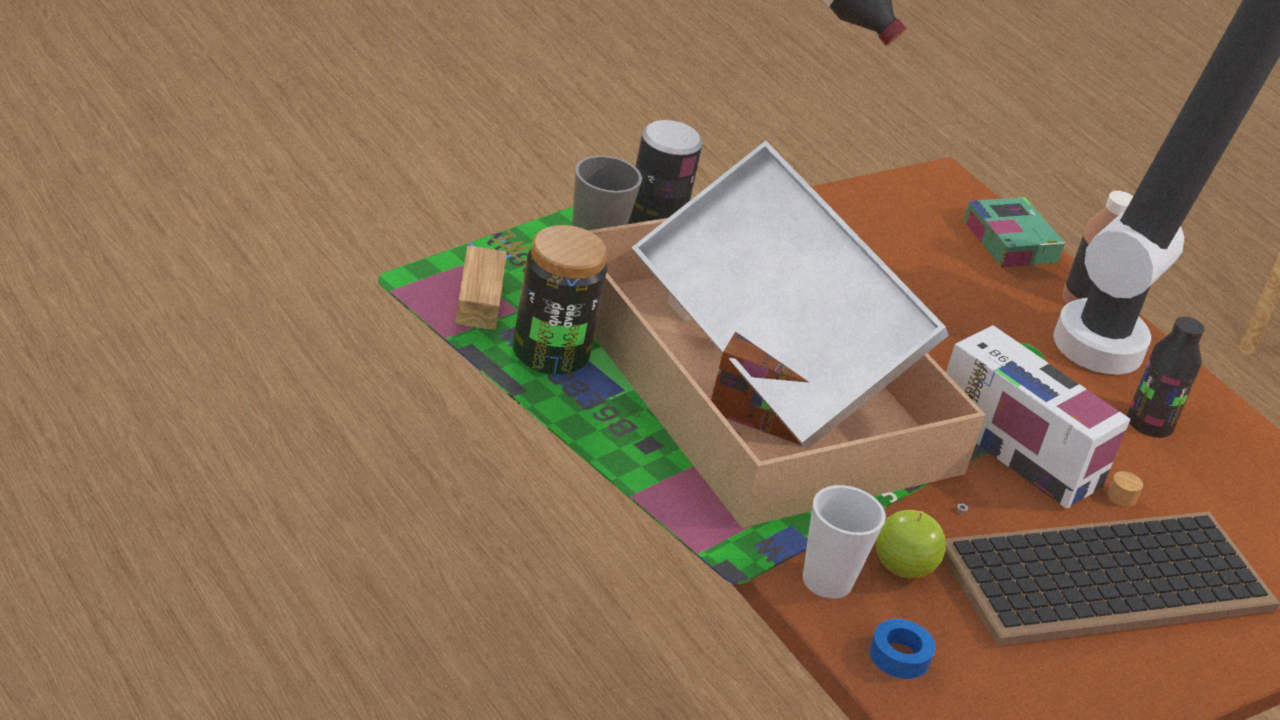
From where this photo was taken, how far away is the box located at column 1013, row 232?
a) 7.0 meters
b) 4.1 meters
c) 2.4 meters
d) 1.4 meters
c

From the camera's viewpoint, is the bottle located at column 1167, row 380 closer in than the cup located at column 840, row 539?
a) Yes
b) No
b

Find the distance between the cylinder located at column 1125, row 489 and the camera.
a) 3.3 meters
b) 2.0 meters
b

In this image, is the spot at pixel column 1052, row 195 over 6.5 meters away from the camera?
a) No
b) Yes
a

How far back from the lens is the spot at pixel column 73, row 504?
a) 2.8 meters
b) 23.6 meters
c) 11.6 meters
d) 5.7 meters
a

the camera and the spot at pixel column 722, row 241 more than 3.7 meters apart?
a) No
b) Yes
a

